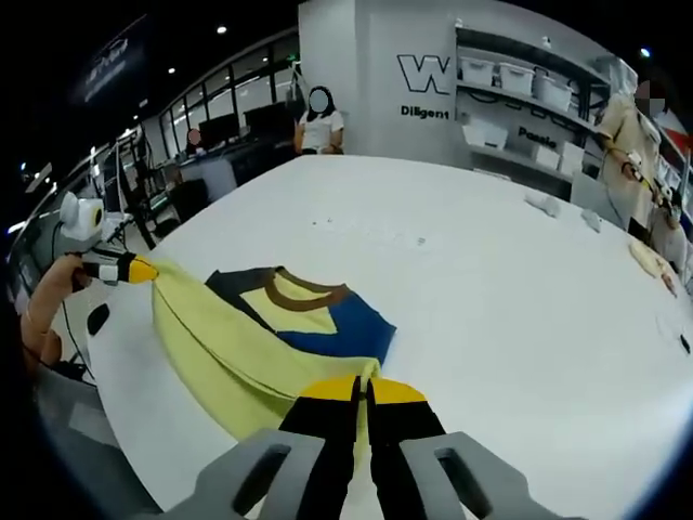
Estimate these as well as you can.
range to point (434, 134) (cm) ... 201.5
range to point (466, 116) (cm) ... 152.2
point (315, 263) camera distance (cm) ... 37.8
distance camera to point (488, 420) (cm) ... 17.5
